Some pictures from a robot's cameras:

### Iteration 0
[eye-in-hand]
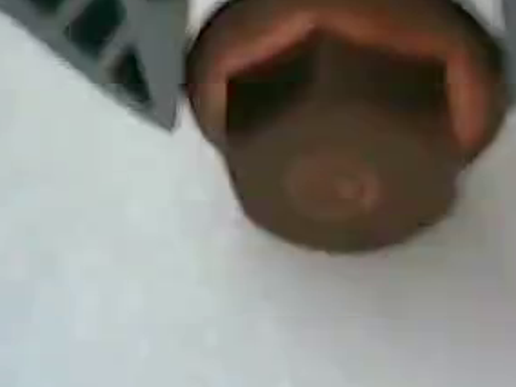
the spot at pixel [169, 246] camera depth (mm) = 143

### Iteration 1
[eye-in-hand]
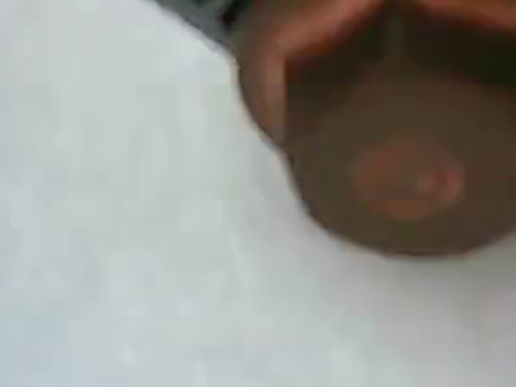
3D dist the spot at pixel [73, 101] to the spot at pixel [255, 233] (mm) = 35

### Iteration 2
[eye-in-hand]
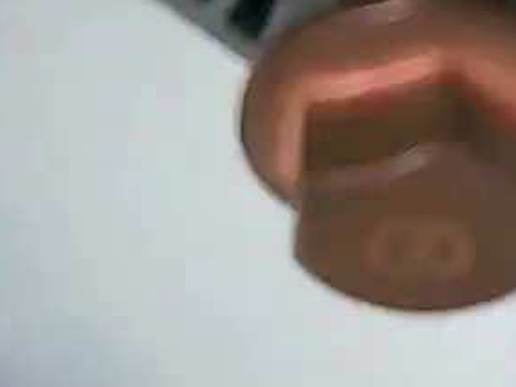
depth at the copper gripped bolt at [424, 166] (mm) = 63
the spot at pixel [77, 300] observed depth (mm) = 283
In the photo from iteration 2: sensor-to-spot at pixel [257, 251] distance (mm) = 275
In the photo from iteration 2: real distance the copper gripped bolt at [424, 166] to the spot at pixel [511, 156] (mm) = 8
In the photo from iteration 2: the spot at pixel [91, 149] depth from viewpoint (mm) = 281
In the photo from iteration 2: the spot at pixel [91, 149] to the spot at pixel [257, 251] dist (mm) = 67
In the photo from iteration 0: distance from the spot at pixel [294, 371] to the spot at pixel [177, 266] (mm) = 35
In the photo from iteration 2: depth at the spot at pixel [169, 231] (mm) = 279
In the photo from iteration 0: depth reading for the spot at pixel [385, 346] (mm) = 159
